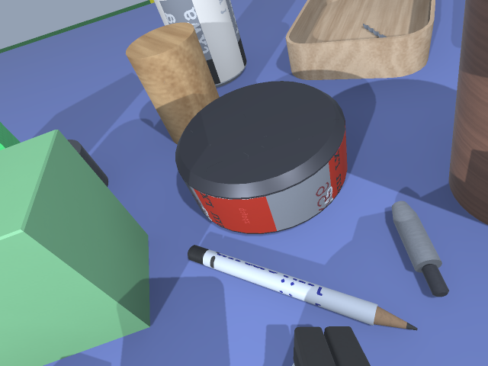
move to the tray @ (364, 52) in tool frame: 5.7 cm to the right, 9.9 cm up, 14.0 cm forward.
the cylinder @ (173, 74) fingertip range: 15.2 cm.
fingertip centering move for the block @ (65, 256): 7.7 cm to the left, 2.0 cm up.
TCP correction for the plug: 4.5 cm to the right, 1.4 cm up.
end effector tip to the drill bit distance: 23.8 cm.
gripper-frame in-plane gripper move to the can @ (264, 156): 1.2 cm to the left, 4.4 cm up.
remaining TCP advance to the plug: 3.3 cm.
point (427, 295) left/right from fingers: 4.5 cm to the right.
